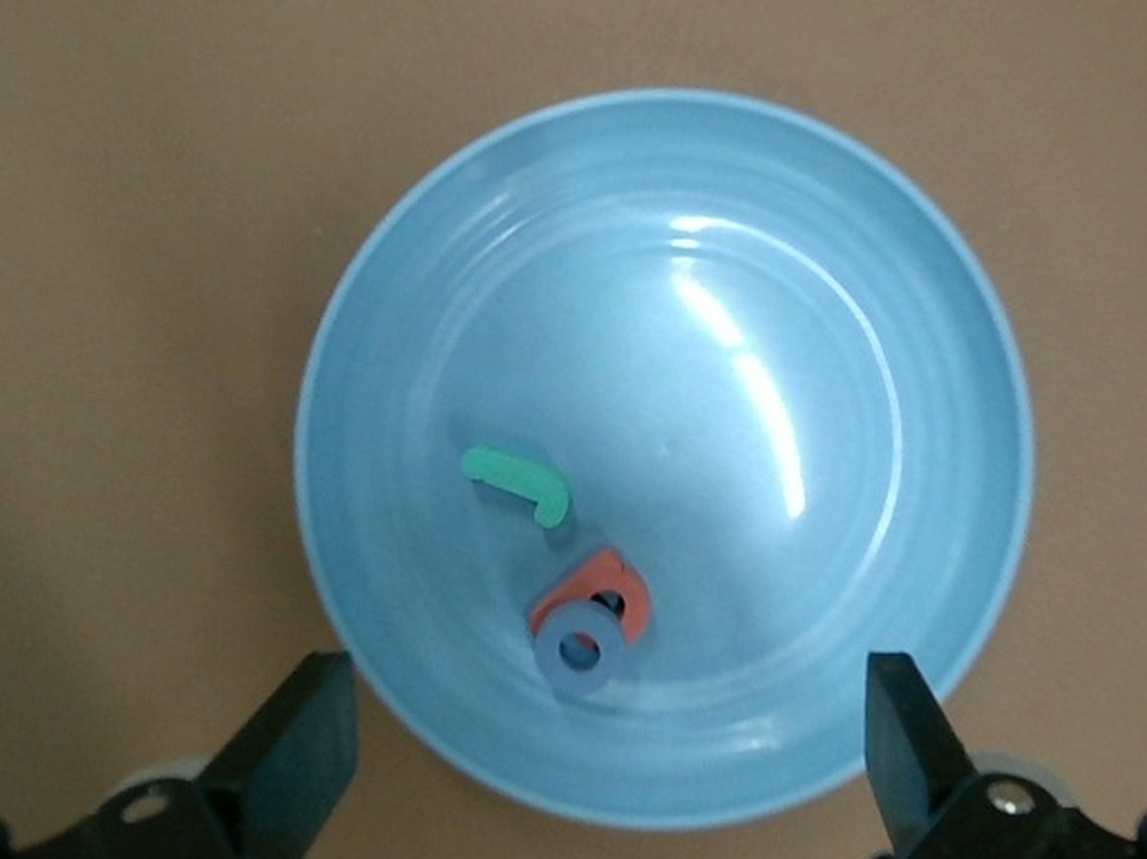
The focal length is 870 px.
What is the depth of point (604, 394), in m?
0.255
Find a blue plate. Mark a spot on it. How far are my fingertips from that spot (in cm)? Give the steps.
Where the fingertips would meet: pixel (612, 668), depth ≈ 16.4 cm
Blue plate: pixel (676, 296), depth ≈ 25.8 cm
Forward = object depth − fingertip depth = 25.8 − 16.4 = 9.4 cm
Right of the fingertips ≈ 1.3 cm
Down from the fingertips ≈ -7.5 cm
Total distance = √(forward² + right² + down²) = √(9.4² + 1.3² + (-7.5)²) = 12.1 cm
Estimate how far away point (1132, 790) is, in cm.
26.5
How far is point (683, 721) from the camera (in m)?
0.249
